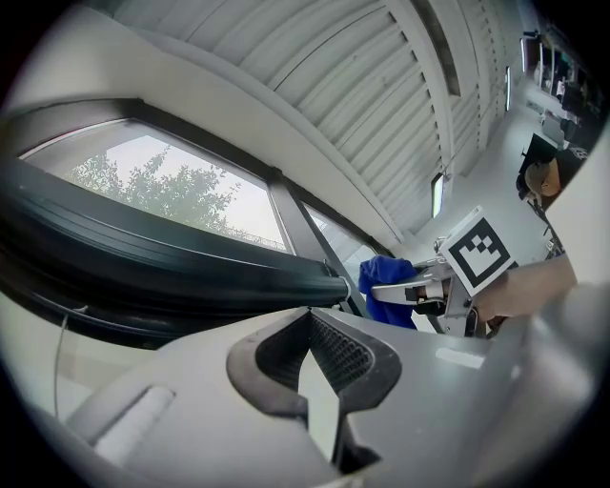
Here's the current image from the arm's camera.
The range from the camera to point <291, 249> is 495 mm.
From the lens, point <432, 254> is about 2465 mm away.
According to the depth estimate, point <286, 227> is 555 mm from the camera.
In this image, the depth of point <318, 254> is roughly 404 mm.
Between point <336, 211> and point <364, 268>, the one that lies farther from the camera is point <336, 211>.
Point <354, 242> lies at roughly 1657 mm from the camera.
